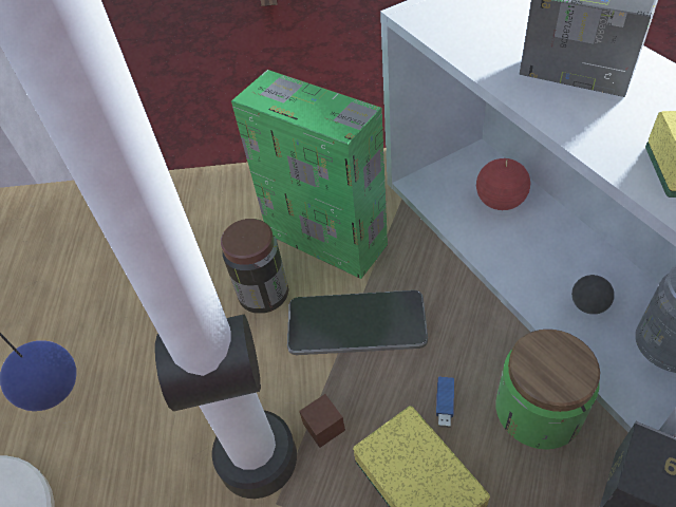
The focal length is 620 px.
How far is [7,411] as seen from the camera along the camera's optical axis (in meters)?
0.684

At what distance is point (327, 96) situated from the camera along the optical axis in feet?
2.098

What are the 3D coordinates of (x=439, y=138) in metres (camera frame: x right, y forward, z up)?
(0.136, 0.831, 0.153)

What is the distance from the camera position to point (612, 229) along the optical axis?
28.59 inches

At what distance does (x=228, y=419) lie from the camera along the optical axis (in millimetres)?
498

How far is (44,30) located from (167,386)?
0.875 ft

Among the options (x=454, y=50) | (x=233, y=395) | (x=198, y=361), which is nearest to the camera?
(x=198, y=361)

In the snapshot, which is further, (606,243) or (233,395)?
(606,243)

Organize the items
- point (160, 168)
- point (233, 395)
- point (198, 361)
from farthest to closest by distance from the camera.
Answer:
1. point (233, 395)
2. point (198, 361)
3. point (160, 168)

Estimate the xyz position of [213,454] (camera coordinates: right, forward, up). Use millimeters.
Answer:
(-119, 596, -193)

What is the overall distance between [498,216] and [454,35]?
253 millimetres

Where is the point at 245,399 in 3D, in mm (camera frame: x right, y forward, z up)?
(-74, 496, -117)

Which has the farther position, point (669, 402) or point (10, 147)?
point (10, 147)

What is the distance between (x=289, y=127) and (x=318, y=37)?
1.998 meters

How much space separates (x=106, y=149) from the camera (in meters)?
0.293

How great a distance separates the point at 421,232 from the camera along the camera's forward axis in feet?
2.604

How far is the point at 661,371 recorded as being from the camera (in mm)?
632

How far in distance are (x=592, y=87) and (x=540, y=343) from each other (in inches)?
9.16

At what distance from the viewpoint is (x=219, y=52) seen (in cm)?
247.7

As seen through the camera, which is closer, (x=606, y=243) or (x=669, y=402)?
(x=669, y=402)

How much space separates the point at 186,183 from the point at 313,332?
0.329m

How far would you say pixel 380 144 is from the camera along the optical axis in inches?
25.68

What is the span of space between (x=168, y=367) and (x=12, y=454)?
33.1cm
